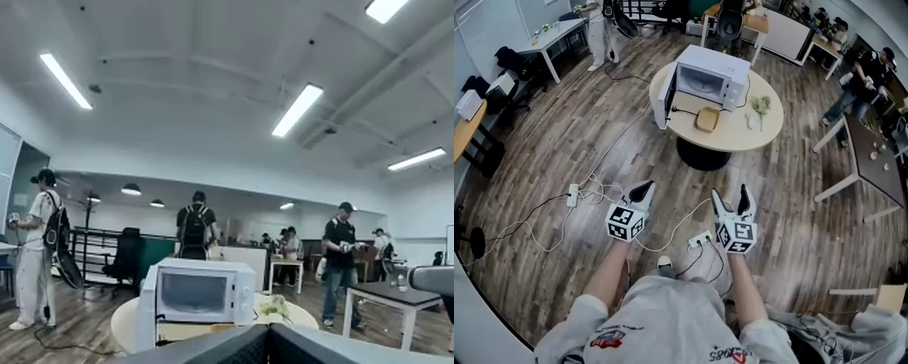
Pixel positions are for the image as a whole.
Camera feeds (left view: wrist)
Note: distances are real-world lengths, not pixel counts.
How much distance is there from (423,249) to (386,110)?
3558 mm

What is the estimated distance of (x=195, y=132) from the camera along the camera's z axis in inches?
168.42

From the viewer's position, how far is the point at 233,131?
439.3 cm

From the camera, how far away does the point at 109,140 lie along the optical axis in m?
4.048

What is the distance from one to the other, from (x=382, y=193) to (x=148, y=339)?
6099 millimetres

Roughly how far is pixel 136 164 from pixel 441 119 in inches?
225.64

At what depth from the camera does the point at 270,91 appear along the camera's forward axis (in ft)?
11.441

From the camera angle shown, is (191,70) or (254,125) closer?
(191,70)

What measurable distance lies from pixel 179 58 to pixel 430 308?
6.257 metres

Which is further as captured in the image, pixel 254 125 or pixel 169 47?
pixel 254 125

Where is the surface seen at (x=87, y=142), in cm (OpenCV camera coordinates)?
(-286.6, -88.1, 398.8)

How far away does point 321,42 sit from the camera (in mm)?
2324

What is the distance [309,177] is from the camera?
4.357 m

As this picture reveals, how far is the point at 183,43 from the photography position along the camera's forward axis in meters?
2.871

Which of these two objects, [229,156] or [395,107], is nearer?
[395,107]

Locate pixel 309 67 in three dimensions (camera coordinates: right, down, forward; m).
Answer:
(1.159, -1.774, 2.770)

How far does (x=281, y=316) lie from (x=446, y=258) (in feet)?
15.470

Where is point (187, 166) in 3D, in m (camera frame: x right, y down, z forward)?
(-0.760, -0.306, 4.075)

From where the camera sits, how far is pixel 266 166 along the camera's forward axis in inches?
168.37

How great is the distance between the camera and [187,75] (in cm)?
349.3

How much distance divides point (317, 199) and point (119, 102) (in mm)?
4833
